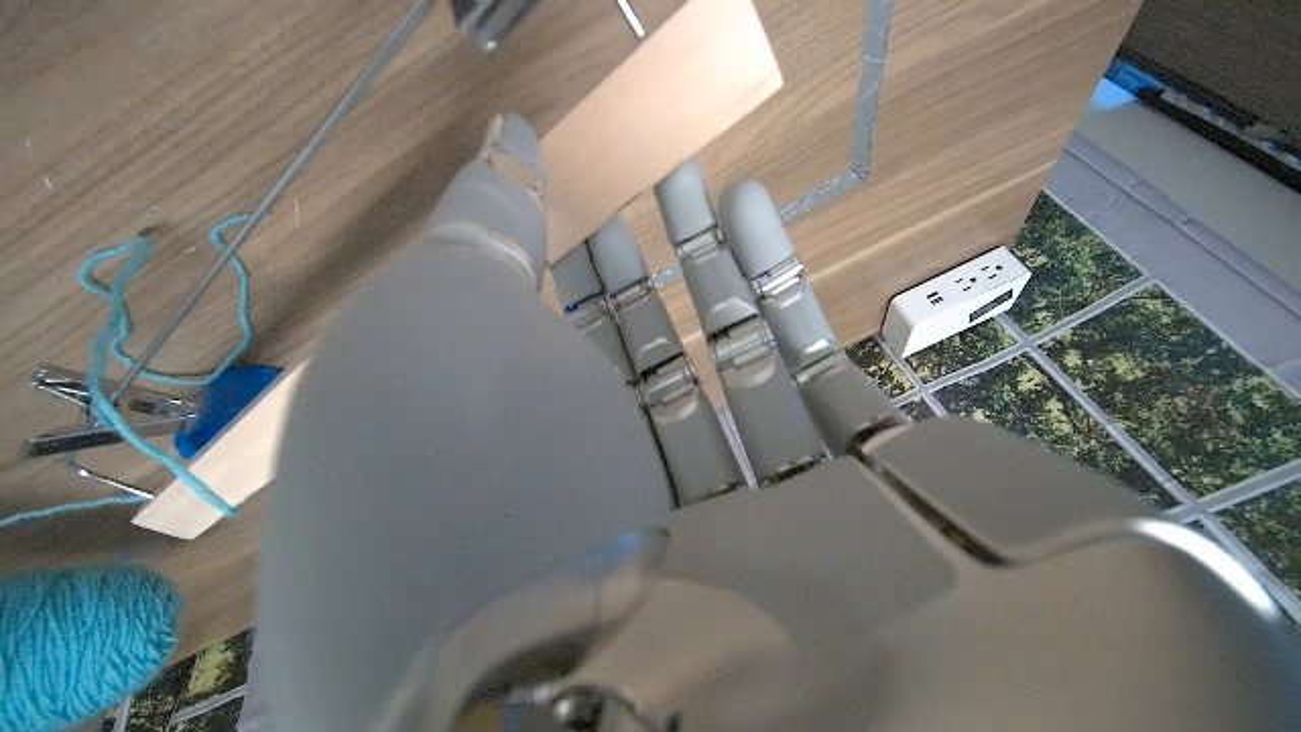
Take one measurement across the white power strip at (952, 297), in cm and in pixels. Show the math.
Actual span ≈ 6.8 cm
Edges: (942, 275), (967, 327)
Span in the image = √((967 − 942)² + (327 − 275)²) = 58 px
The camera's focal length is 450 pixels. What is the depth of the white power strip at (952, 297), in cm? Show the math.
Depth = focal length × actual span ÷ span in the image = 450 × 6.8 ÷ 58 = 52.8 cm
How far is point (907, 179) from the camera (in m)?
0.40
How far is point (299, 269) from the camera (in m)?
0.29
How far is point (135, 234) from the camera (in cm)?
24.6
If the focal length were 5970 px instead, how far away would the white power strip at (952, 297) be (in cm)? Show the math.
Depth = focal length × actual span ÷ span in the image = 5970 × 6.8 ÷ 58 = 699.9 cm
